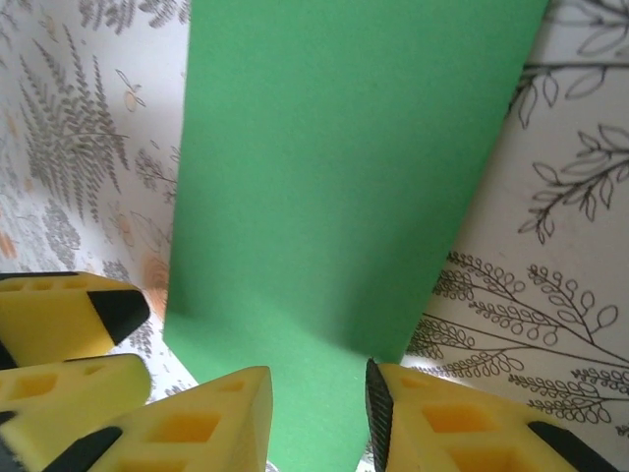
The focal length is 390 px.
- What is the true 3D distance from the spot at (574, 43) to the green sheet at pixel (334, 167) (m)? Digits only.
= 0.052
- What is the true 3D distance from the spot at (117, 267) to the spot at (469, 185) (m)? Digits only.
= 0.207
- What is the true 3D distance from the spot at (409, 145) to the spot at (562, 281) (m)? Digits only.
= 0.040
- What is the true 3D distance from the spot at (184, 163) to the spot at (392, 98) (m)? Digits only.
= 0.083
